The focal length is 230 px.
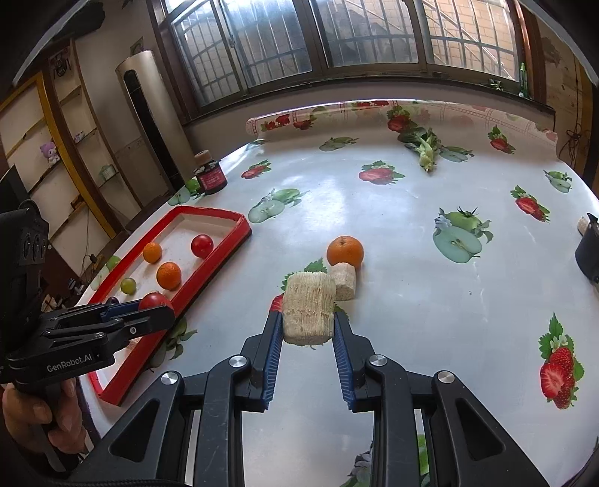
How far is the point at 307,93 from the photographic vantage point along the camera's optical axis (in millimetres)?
1155

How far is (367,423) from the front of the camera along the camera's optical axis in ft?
0.419

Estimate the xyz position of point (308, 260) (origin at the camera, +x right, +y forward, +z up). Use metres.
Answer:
(0.003, 0.250, -0.003)

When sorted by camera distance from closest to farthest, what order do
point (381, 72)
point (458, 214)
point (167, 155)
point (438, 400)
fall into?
point (438, 400)
point (458, 214)
point (381, 72)
point (167, 155)

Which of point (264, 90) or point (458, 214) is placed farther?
point (264, 90)

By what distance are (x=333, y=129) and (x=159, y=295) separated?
548 mm

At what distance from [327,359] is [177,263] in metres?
0.258

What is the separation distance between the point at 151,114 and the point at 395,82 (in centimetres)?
179.1

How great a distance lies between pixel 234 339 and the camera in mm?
202

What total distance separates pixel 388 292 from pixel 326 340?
11.0cm

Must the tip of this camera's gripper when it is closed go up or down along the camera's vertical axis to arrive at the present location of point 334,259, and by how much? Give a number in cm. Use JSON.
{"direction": "up", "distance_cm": 3.5}

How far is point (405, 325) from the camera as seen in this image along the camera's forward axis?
174 mm

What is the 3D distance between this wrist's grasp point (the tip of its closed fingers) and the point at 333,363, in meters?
0.064

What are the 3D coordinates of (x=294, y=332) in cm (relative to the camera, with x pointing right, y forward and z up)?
(-0.6, 10.8, -3.6)

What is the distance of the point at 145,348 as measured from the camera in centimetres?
18.8

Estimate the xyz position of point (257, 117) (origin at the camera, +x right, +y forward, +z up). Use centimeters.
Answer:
(-13.5, 54.7, 39.1)

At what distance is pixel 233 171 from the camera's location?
1.713 ft

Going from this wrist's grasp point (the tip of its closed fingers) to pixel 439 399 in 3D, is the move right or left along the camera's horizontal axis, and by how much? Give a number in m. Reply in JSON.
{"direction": "right", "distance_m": 0.043}

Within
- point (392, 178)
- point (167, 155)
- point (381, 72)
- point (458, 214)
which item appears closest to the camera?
point (458, 214)

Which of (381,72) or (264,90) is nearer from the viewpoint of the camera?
(381,72)

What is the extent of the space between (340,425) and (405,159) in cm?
41.5

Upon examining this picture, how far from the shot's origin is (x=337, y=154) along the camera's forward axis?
0.441m

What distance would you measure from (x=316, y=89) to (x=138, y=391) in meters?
1.513

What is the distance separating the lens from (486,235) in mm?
211

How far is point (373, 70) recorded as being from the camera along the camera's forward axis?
3.169ft

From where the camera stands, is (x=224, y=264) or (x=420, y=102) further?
(x=420, y=102)

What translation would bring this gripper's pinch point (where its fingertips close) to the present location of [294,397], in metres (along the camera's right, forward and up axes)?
(-0.010, 0.025, -0.070)
